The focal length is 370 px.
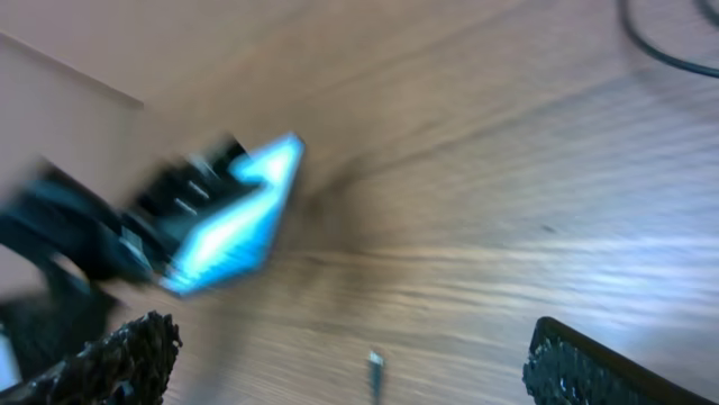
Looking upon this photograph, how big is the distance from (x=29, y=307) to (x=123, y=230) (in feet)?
0.270

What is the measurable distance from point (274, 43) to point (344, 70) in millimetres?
192

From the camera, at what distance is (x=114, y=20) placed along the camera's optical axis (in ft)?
2.095

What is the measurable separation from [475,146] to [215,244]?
0.223 m

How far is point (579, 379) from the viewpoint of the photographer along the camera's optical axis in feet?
0.251

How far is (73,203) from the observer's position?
0.935ft

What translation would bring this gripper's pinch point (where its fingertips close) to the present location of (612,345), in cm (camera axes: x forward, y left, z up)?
(12.7, -15.8, -5.4)

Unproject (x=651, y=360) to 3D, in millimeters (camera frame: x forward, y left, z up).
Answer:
(209, -171, -93)

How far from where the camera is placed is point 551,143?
0.905 ft

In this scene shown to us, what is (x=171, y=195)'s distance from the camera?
28.9cm

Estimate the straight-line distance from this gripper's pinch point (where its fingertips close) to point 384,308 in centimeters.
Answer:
24.2

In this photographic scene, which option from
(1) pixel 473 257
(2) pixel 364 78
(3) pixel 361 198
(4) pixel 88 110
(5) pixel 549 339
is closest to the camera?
(5) pixel 549 339

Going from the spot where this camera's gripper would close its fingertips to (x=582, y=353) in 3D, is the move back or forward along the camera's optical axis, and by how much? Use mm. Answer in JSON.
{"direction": "back", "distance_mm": 20}

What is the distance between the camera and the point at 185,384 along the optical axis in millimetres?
483

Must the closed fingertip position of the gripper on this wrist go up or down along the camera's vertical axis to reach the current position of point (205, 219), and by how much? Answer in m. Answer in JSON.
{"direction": "up", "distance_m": 0.021}

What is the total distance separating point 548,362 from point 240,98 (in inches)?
23.63

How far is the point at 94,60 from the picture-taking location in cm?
76.2

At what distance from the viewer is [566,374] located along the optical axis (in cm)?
8.0

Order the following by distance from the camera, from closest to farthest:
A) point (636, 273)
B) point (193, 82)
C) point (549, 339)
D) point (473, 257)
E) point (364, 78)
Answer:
point (549, 339) < point (636, 273) < point (473, 257) < point (364, 78) < point (193, 82)

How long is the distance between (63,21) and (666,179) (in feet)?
3.003

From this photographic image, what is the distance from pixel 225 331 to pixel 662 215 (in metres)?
0.454

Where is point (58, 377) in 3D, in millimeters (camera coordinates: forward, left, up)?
(62, 51, -30)

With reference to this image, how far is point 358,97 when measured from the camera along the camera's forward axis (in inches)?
16.62

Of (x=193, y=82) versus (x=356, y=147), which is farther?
(x=193, y=82)

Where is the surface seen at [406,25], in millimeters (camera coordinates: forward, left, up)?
(407, -56, 196)

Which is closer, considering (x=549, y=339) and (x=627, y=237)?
(x=549, y=339)
